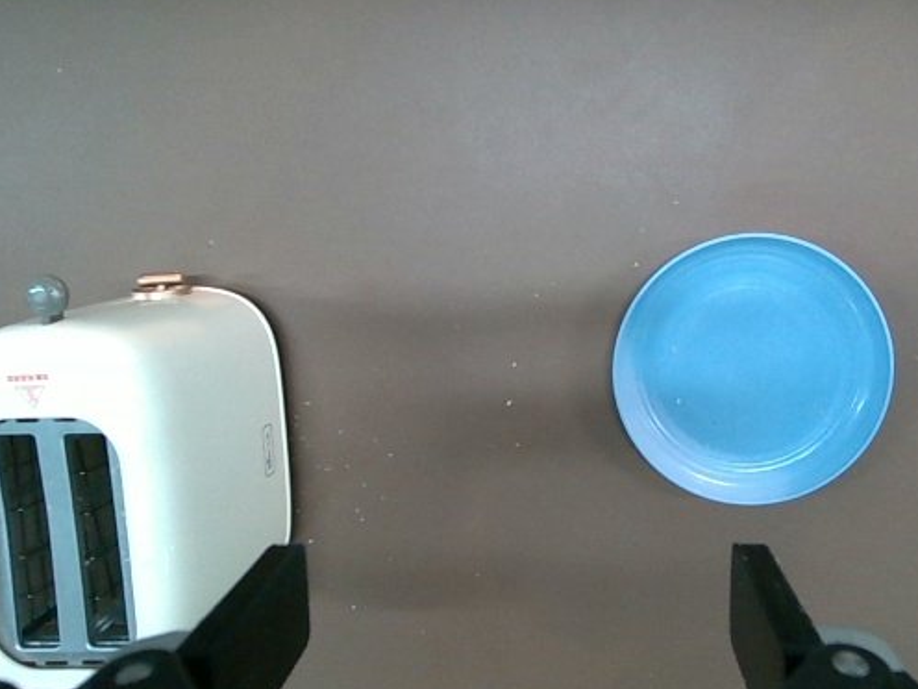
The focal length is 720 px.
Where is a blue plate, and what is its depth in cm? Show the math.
Location: (752, 349)
Opposite edges: (613, 368), (893, 368)
Apparent size = 893 - 613 = 280 px
True size ≈ 19.8 cm
Depth = focal length × true size / apparent size = 720 × 19.8 / 280 = 50.9 cm
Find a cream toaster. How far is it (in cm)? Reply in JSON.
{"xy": [130, 463], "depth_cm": 39.6}
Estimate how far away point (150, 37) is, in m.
0.528
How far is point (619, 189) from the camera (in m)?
0.523
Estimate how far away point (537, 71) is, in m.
0.516
